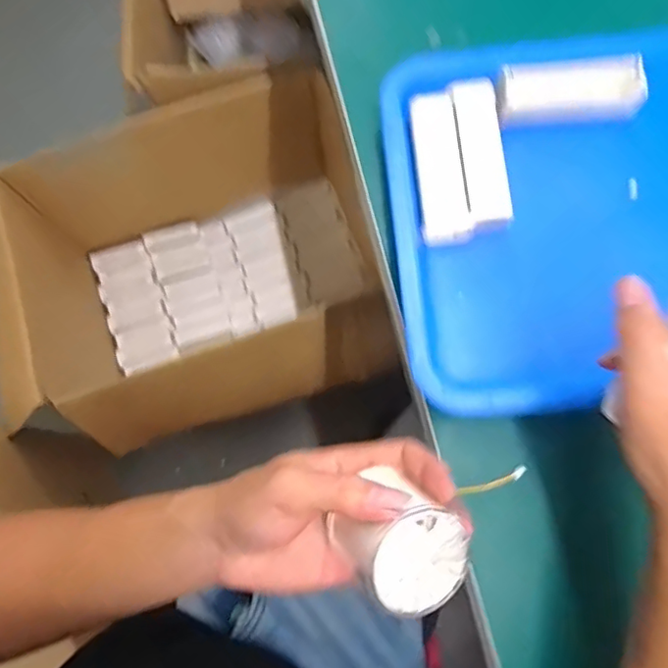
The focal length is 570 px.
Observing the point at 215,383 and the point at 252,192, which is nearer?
the point at 215,383

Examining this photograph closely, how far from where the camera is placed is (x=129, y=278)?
1.042 m

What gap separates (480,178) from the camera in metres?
0.407

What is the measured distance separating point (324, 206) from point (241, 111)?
0.946 feet

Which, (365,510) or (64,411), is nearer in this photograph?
(365,510)

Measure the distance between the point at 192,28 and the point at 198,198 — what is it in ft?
1.117

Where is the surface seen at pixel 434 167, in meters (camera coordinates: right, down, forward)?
(0.073, -0.123, 0.415)

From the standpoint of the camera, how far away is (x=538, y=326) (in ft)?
1.539

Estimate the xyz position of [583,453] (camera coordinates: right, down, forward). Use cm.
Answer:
(17.4, 8.3, 39.6)

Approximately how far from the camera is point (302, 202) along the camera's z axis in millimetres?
1092

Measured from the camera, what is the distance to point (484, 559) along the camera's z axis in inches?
16.45

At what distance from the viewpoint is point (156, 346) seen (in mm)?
1018

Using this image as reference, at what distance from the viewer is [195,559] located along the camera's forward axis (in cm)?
32.6

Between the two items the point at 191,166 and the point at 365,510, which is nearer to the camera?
the point at 365,510

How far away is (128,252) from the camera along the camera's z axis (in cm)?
105.3

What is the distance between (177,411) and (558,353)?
485 millimetres

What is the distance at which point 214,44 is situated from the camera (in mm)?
1104

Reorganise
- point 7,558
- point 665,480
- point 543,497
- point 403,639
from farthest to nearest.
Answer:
1. point 403,639
2. point 543,497
3. point 7,558
4. point 665,480

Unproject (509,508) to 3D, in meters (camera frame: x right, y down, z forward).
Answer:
(0.129, 0.129, 0.419)

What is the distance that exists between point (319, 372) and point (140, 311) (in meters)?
0.433

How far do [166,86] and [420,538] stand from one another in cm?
76.7

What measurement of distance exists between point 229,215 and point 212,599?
768 millimetres

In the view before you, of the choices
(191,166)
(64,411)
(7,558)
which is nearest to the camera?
(7,558)
